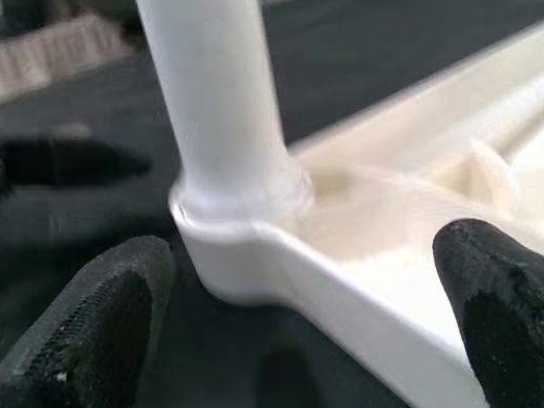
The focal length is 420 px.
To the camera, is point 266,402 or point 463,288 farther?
point 266,402

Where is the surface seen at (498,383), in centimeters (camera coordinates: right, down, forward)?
(4.0, 3.2, 7.4)

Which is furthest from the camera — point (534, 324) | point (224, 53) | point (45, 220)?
point (45, 220)

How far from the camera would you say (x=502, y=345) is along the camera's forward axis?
7.2 cm

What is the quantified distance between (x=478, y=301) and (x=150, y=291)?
63 millimetres

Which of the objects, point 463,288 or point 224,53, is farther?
point 224,53

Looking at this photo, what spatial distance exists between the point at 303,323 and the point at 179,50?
0.108 metres

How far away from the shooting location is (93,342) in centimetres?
6.6

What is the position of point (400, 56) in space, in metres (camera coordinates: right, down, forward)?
(0.115, -0.133, 0.376)

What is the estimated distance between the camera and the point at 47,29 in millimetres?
869

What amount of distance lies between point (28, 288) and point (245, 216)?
117 mm

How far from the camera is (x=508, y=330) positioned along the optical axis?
0.070 metres

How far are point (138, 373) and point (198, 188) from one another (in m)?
0.094

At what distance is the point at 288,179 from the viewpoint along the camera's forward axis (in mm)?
162

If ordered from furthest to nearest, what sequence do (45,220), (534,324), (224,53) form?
1. (45,220)
2. (224,53)
3. (534,324)

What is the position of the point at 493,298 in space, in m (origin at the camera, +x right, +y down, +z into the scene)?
(0.039, 0.017, 0.074)

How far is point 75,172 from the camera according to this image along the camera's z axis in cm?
22.5

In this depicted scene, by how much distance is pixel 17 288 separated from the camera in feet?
0.647

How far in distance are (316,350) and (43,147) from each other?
16.8 cm

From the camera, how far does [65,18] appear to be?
875mm

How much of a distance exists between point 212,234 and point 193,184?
0.021 m

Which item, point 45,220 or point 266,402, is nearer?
point 266,402

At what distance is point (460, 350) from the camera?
3.87 inches
